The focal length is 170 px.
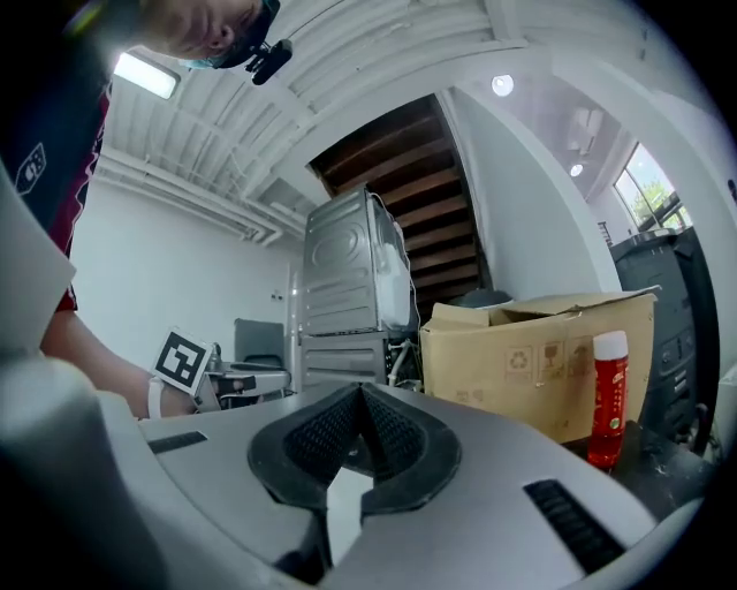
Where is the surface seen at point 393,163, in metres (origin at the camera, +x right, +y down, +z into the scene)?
(0.220, -1.181, 1.335)

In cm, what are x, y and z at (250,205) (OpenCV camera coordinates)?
(-132.8, -100.1, 160.9)

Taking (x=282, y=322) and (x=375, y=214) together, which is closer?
(x=375, y=214)

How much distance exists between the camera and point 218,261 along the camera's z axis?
1659mm

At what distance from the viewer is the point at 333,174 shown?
146.7 centimetres

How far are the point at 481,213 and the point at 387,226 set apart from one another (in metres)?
1.29

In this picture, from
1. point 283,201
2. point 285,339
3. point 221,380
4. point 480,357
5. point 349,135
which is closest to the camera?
point 221,380

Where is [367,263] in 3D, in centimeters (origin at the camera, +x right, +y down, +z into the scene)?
(-0.4, -14.3, 78.6)

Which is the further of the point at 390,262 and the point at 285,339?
the point at 285,339

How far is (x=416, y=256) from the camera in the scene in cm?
200.3

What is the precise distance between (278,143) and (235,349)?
207.9 cm

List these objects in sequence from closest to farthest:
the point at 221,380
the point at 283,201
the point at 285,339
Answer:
the point at 221,380 → the point at 283,201 → the point at 285,339

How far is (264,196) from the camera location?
1714 mm

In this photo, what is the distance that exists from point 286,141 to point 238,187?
0.96 meters

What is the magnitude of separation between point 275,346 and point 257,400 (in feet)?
6.65

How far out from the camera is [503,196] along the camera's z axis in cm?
88.3

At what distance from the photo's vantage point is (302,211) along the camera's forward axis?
6.822 feet

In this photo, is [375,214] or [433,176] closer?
[375,214]

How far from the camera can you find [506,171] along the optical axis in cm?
71.1

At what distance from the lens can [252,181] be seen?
1.28m

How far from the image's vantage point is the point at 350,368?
0.72 metres

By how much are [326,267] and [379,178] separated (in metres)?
1.09

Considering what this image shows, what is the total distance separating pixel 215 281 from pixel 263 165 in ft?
4.43
